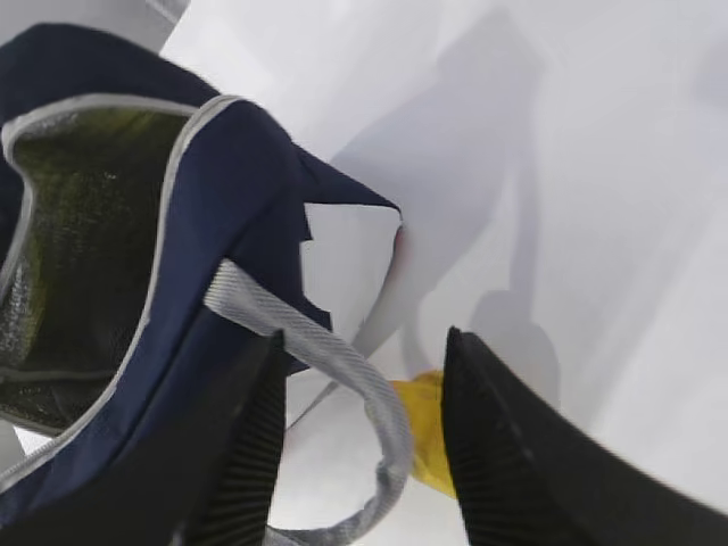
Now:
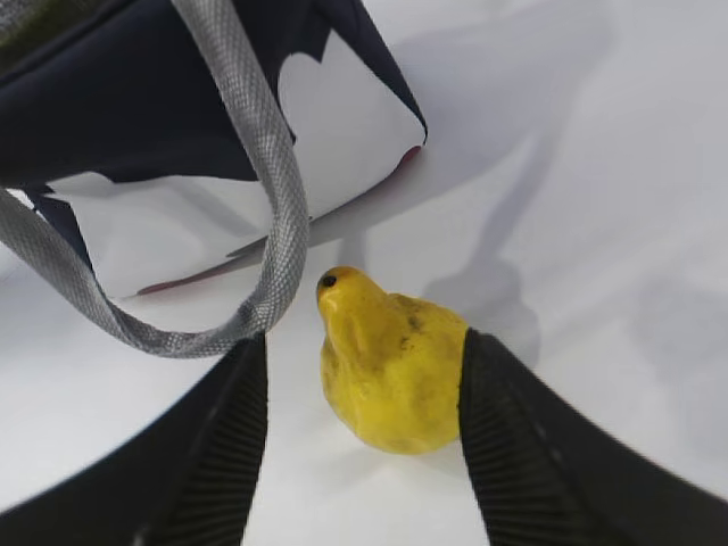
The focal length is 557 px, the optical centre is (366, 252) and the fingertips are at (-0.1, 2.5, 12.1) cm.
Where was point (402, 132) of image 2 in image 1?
[382, 226]
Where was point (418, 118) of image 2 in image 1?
[389, 207]
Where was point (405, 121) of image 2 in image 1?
[381, 216]
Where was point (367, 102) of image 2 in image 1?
[353, 229]
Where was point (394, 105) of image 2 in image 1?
[368, 212]
